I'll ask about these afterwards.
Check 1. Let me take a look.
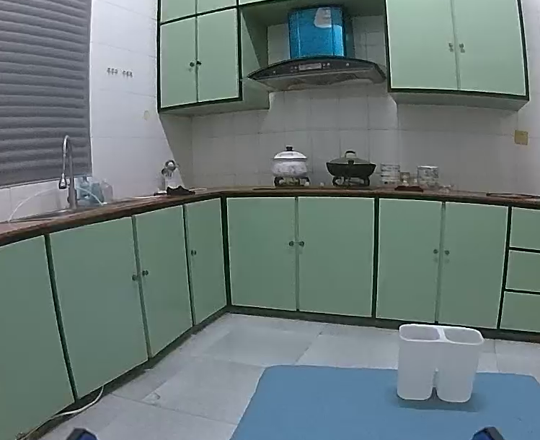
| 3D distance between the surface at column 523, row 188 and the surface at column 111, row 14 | 2.83 m |
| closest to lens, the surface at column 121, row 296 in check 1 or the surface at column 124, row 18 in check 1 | The surface at column 121, row 296 in check 1 |
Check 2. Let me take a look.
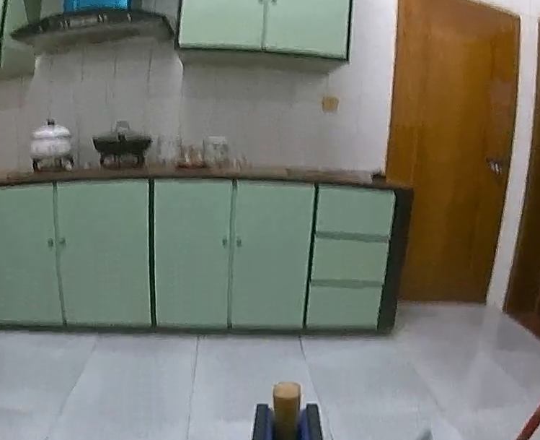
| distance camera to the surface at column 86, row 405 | 1.44 m |
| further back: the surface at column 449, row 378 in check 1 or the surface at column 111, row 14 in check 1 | The surface at column 111, row 14 in check 1 |
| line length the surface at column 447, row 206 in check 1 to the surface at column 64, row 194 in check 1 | 2.06 m |
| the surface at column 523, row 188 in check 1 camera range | 2.55 m |
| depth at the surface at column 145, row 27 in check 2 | 1.98 m |
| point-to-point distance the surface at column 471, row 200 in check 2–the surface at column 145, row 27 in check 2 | 2.17 m |
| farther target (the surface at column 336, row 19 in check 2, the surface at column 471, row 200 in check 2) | The surface at column 471, row 200 in check 2 |
